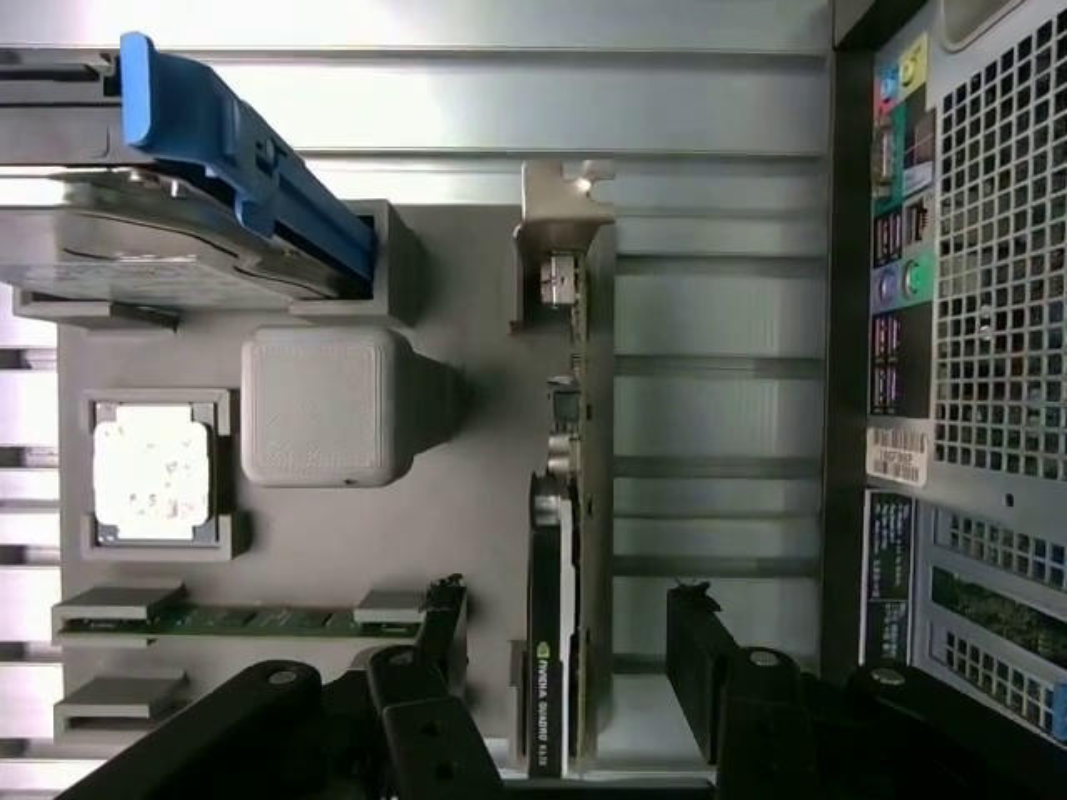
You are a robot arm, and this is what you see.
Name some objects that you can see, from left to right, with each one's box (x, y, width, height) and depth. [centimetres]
1. green RAM stick: [58, 603, 362, 37]; 24.1 cm
2. gray square block: [242, 327, 215, 160]; 11.4 cm

